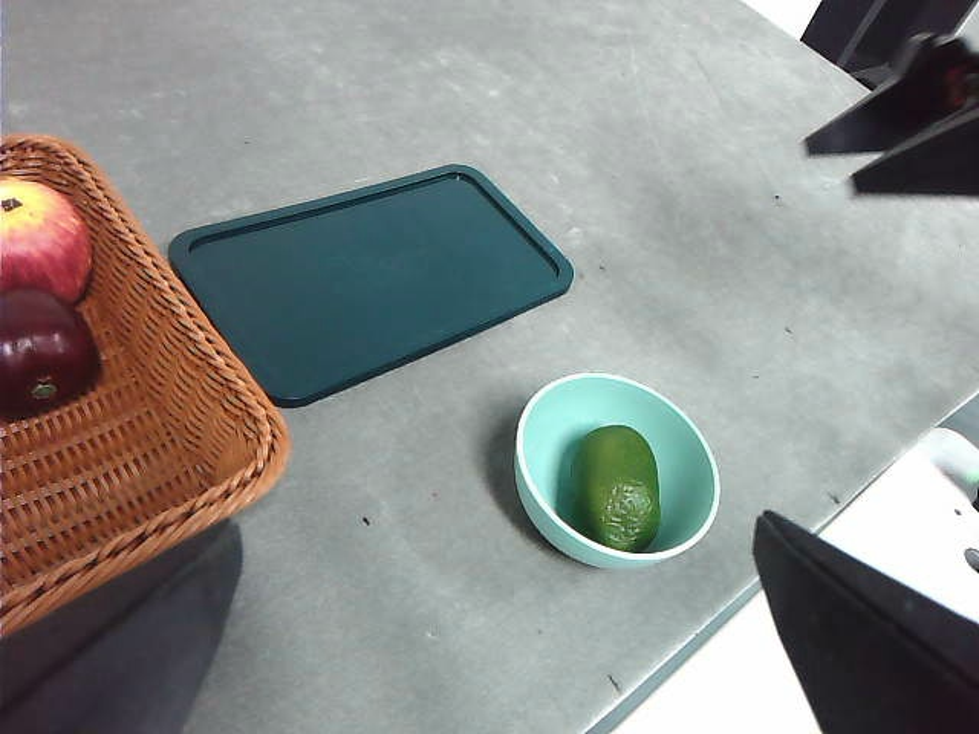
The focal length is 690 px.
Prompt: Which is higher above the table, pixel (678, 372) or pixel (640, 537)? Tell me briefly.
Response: Pixel (640, 537) is higher.

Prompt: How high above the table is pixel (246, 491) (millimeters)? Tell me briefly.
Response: Its height is 64 millimeters.

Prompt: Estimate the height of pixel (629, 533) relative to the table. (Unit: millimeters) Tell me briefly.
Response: Its height is 40 millimeters.

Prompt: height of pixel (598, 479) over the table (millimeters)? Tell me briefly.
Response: Its height is 44 millimeters.

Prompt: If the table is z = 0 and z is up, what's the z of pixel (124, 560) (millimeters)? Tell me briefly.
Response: It's 57 millimeters up.

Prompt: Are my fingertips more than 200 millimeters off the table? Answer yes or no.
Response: Yes

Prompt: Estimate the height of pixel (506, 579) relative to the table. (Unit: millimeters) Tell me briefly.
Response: Its height is 0 millimeters.

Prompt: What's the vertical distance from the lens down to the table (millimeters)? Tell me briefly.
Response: The camera is at 363 millimeters.

